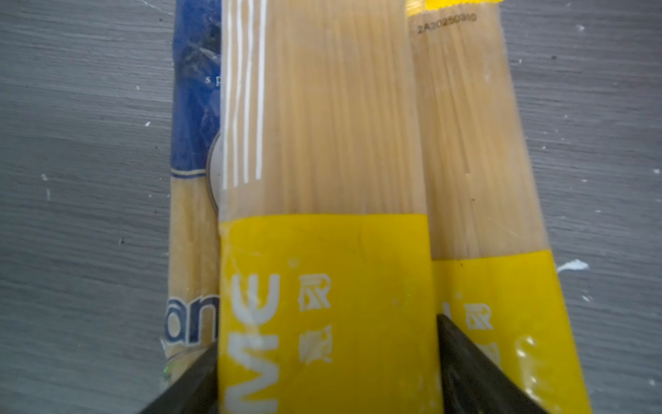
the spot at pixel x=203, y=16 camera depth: 4.7 inches
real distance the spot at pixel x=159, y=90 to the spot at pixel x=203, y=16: 2.2 inches
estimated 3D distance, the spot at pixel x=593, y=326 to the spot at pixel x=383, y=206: 4.8 inches
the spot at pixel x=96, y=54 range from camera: 5.9 inches
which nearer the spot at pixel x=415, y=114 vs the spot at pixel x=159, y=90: The spot at pixel x=415, y=114
